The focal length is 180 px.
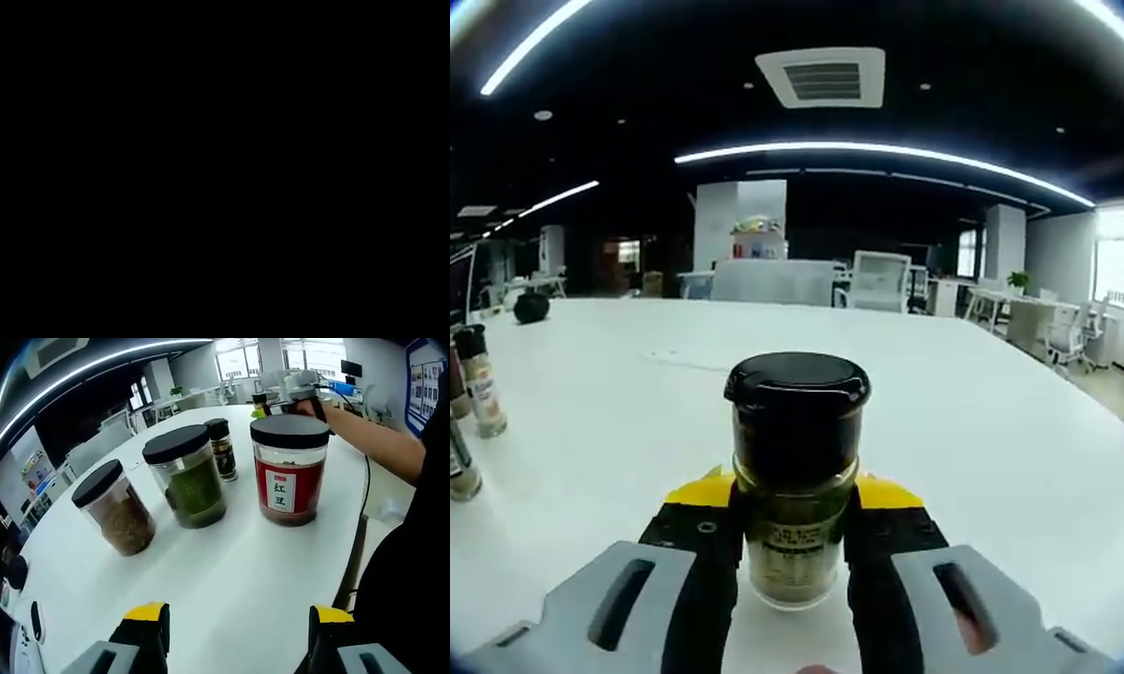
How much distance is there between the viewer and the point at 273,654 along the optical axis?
108 mm

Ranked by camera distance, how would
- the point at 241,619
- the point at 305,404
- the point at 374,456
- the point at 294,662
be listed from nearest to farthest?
the point at 294,662 < the point at 241,619 < the point at 374,456 < the point at 305,404

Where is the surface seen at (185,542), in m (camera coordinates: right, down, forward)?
(-0.053, 0.048, 0.227)

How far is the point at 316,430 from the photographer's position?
5.32 inches

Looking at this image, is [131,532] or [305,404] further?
[305,404]

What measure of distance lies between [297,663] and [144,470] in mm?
519

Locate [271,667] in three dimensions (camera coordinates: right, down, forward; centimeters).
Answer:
(3.9, 13.8, 9.9)

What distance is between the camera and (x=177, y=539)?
0.233 meters

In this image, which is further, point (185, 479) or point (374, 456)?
point (374, 456)

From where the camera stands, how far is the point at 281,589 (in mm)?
155

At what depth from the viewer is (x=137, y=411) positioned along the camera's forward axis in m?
4.709

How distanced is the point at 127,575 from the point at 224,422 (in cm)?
26.1

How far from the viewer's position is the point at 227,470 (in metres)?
0.295

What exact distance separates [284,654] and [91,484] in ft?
0.890

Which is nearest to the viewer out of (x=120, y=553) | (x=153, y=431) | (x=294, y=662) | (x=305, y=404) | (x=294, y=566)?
(x=294, y=662)

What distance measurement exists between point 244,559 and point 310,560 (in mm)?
76

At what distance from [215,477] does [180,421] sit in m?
0.814

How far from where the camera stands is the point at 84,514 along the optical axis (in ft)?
0.563

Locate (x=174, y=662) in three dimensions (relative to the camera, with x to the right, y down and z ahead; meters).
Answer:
(-0.053, 0.150, 0.115)

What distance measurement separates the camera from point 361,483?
0.241m

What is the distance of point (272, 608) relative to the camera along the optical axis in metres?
0.142

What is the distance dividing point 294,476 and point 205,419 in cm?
73.6

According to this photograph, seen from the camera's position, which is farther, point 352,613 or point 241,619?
point 352,613
